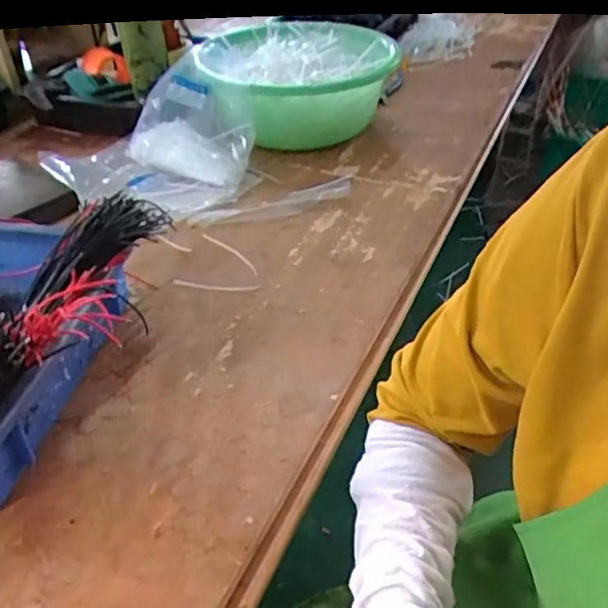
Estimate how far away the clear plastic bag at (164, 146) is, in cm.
81.7
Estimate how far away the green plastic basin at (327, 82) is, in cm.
95.8
